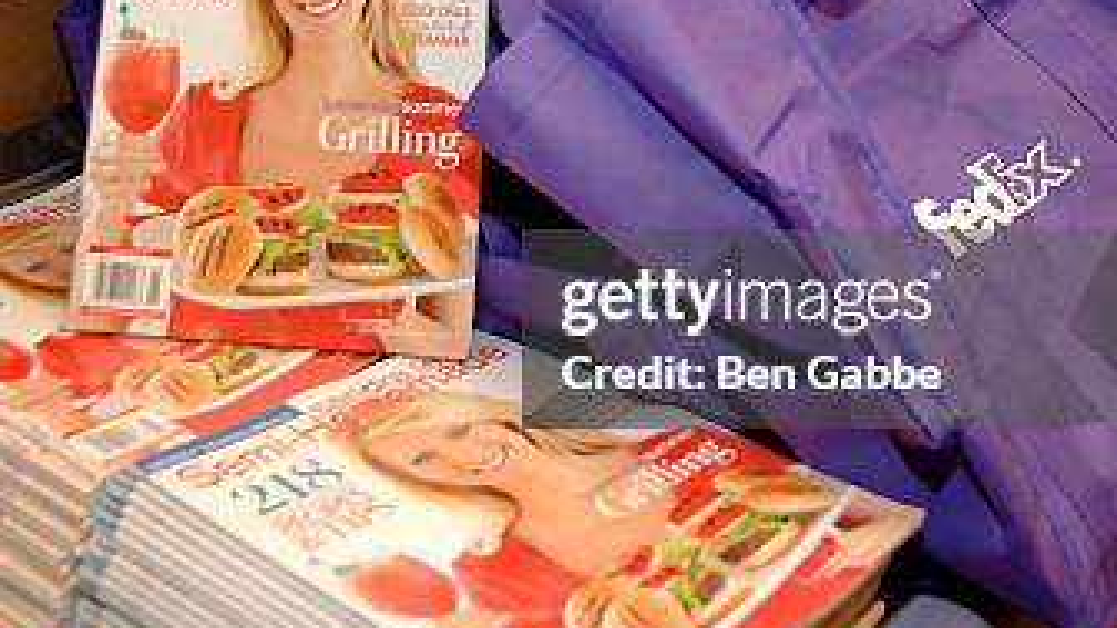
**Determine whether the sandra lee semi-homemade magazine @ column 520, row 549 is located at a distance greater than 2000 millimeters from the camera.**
No

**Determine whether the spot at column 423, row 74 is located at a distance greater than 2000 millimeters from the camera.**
No

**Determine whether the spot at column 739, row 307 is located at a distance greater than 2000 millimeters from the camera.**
No

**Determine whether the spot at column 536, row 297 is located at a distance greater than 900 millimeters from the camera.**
Yes

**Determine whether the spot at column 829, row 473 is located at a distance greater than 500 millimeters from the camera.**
Yes

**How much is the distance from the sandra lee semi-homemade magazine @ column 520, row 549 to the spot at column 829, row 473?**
15.9 centimeters

